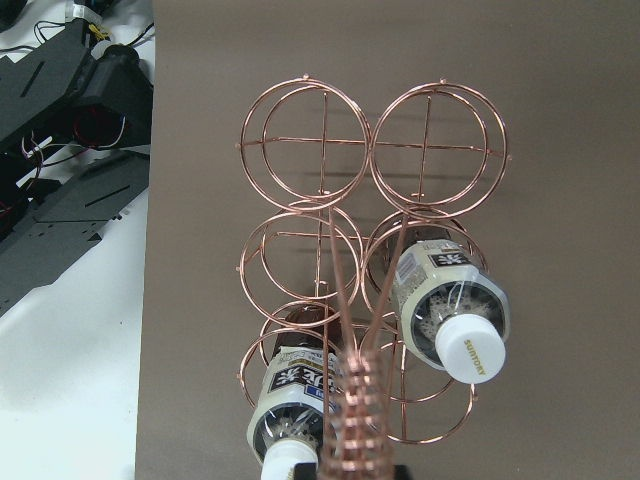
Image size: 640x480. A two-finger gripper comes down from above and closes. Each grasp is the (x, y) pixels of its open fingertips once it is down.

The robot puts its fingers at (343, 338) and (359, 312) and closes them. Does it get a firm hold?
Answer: Yes

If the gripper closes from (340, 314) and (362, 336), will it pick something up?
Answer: No

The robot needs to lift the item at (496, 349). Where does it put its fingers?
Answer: [[346, 367], [373, 260]]

